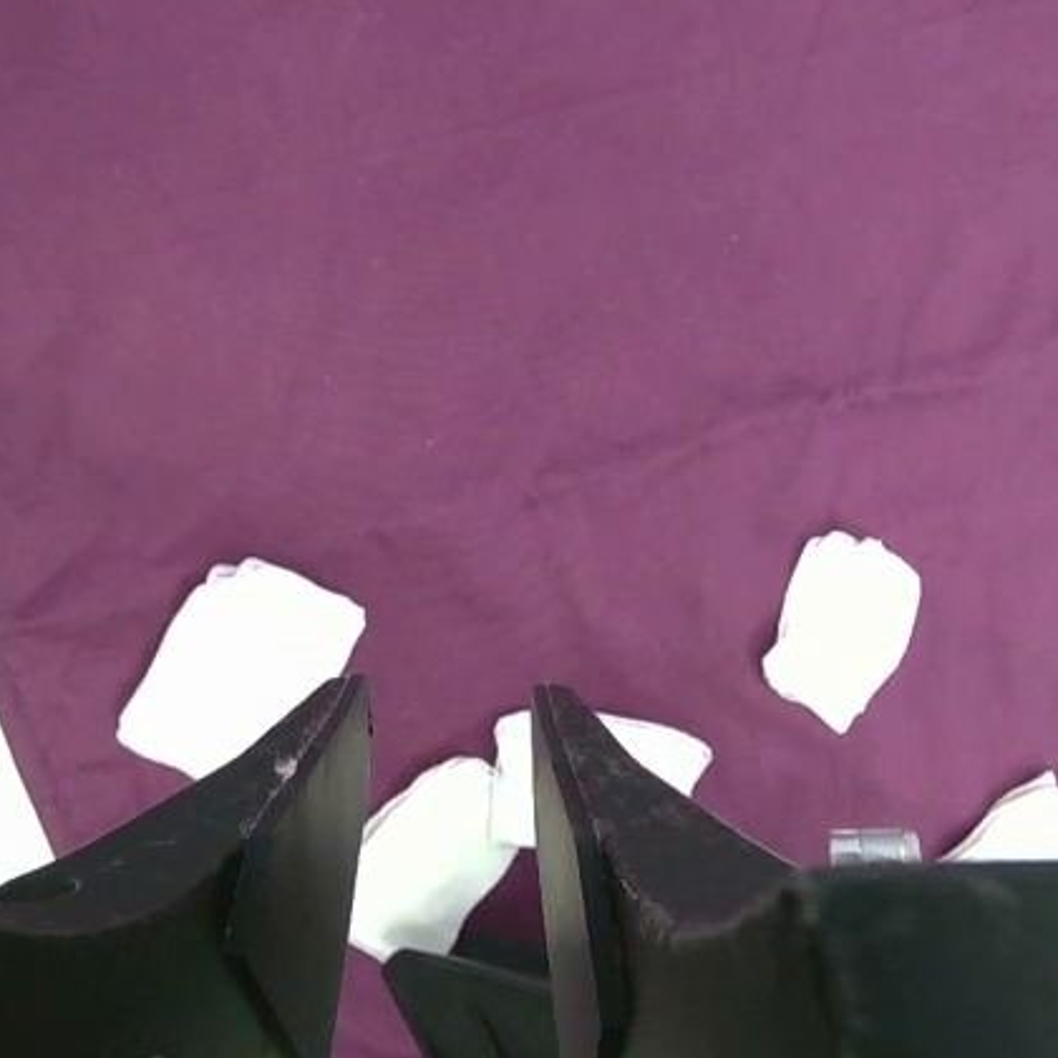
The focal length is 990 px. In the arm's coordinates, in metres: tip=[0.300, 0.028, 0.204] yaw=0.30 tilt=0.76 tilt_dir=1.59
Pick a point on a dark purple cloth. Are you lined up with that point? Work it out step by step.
Dark purple cloth: at (505, 301)
Spot straight below the gripper: (324, 551)
Gap right in the image ≈ 0.062 m
Gap up in the image ≈ 0.082 m
Image right, in the arm's axes = (cos(yaw), sin(yaw)) = (cos(0.30), sin(0.30)) = (0.955, 0.296)
Image up, in the arm's axes = (-sin(yaw), cos(yaw)) = (-0.296, 0.955)
Move = gap right × image right + gap up × image up = 0.062 × (0.955, 0.296) + 0.082 × (-0.296, 0.955) = (0.035, 0.097) m
New position = tip + move = (0.300, 0.028) + (0.035, 0.097) = (0.335, 0.125) m
Distance to move = √(0.035² + 0.097²) = 0.103 m
Lined up (within 0.02 m)? 0.103 ≥ 0.02, so no
